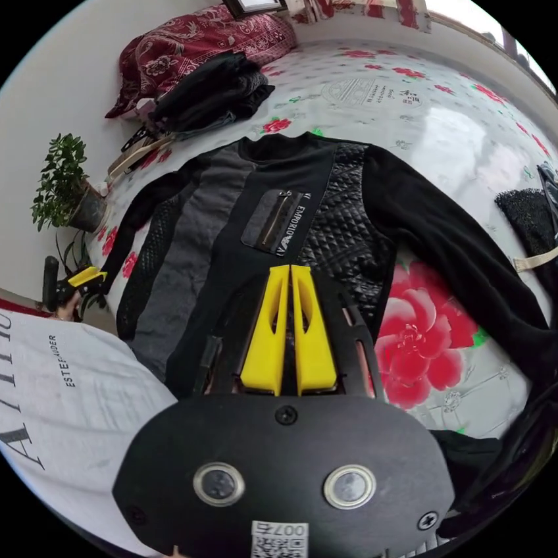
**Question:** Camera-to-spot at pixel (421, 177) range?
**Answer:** It's about 0.249 meters away.

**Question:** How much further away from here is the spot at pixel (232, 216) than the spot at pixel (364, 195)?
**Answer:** By about 0.067 meters.

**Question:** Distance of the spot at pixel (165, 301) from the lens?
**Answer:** Roughly 0.348 meters from the viewpoint.

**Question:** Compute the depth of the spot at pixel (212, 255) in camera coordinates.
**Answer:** Its depth is about 0.334 meters.

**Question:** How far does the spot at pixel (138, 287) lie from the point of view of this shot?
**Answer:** Around 0.381 meters.

